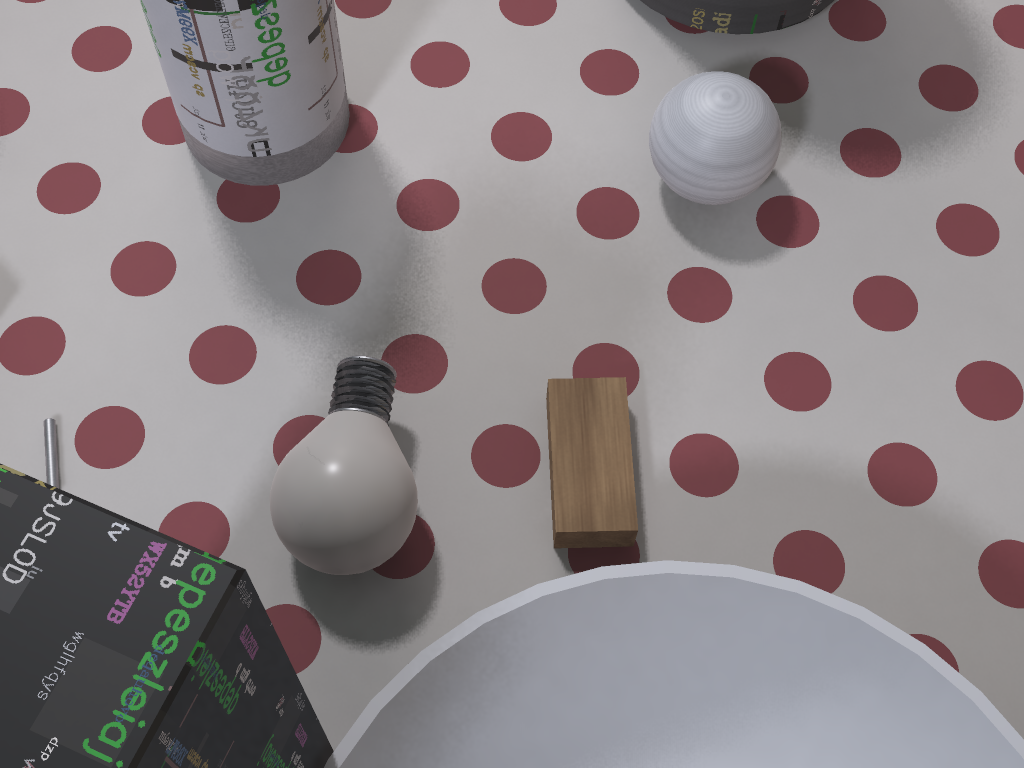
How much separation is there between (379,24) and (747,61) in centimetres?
12.4

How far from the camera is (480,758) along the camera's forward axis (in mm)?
314

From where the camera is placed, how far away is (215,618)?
0.179 m

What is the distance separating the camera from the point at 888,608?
357 mm

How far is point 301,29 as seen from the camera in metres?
0.366

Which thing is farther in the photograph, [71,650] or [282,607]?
[282,607]

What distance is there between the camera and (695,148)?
386 mm

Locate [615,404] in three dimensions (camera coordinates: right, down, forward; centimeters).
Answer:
(2.9, 0.6, 36.9)

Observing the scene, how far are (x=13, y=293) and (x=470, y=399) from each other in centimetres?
14.1

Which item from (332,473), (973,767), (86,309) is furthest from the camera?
(86,309)

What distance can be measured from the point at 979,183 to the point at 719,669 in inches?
7.65

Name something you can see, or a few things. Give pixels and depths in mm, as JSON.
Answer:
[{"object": "ball", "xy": [715, 137], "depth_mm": 383}]

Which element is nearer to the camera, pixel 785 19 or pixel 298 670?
pixel 298 670

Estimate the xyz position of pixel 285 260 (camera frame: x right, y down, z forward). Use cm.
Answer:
(-6.9, -3.8, 40.3)

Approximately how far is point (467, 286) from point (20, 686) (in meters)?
0.243

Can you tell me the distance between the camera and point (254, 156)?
40.2 centimetres

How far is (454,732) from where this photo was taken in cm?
30.7

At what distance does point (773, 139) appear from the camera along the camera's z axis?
39.0cm
